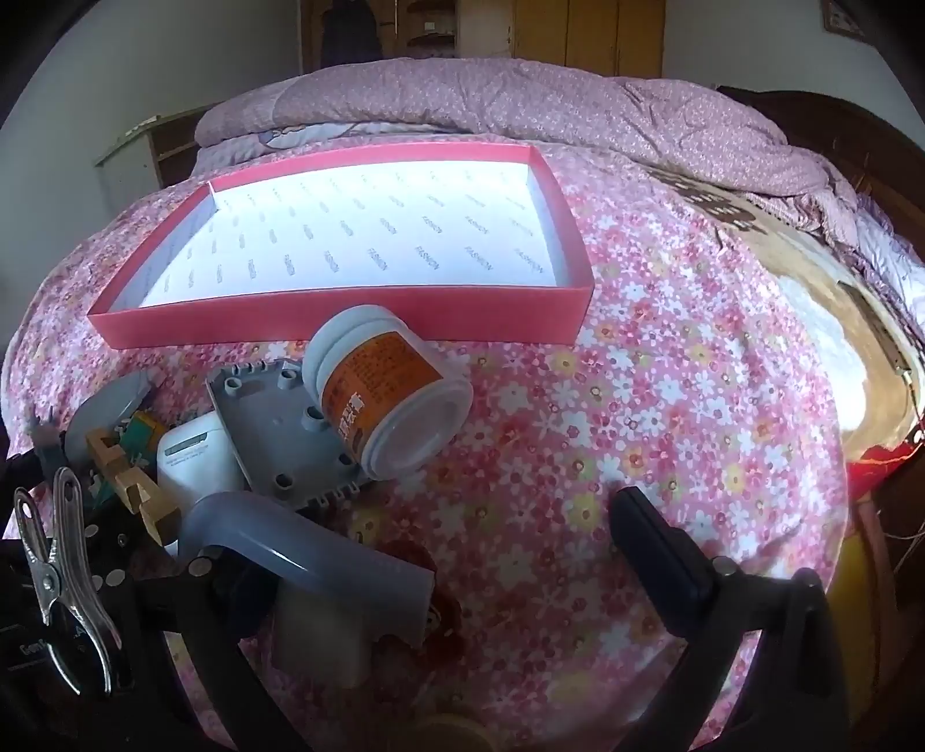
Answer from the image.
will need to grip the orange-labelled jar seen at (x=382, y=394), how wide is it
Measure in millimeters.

My estimate is 36 millimeters.

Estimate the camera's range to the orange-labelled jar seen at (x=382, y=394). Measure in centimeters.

Roughly 9 centimeters from the viewpoint.

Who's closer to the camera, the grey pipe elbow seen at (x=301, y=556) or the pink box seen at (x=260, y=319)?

The grey pipe elbow, I think.

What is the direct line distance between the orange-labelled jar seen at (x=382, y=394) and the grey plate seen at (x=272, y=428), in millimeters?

roughly 51 millimeters

